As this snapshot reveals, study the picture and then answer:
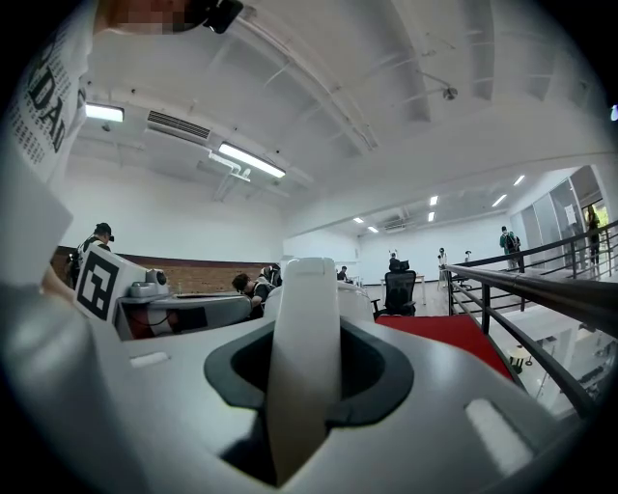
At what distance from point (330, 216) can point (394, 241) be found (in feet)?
13.639

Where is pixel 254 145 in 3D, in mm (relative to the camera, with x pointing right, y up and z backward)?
(-970, 1698, -2094)

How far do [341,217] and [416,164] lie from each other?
1.661m

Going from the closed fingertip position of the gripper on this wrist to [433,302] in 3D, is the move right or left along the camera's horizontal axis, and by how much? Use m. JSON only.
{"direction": "right", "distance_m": 3.075}

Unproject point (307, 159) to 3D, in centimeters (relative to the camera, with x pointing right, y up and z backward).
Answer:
(-8.0, 174.2, -271.6)

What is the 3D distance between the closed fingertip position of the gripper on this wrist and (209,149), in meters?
2.378

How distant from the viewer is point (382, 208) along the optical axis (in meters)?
2.354

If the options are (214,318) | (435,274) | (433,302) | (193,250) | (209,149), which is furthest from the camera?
(435,274)

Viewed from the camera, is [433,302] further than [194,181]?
Yes

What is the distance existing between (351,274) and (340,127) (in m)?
4.964

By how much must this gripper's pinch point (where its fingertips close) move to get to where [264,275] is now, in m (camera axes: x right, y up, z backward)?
(-0.762, -0.446, -2.161)

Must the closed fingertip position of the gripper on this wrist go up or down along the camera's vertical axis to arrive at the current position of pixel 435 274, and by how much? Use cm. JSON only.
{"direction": "down", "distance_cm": 109.3}

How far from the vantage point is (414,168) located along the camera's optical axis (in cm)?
193.3

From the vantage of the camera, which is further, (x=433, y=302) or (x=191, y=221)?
(x=433, y=302)

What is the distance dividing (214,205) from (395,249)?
643.9 cm

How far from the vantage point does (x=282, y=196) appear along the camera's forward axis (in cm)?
376.6

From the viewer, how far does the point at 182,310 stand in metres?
0.096

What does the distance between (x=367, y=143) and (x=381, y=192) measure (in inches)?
38.38

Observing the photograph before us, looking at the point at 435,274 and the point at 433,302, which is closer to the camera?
the point at 433,302

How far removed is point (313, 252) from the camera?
476.7 cm

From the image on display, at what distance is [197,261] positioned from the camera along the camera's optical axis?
2416mm

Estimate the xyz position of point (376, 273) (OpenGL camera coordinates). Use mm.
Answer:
(2700, -1201, -5714)

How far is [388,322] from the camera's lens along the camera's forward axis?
78.5 centimetres

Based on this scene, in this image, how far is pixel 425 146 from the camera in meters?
1.778

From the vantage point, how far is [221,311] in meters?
0.119

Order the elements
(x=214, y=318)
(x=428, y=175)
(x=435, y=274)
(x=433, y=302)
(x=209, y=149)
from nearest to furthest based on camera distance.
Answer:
(x=214, y=318), (x=209, y=149), (x=428, y=175), (x=433, y=302), (x=435, y=274)

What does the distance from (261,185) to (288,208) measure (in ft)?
3.384
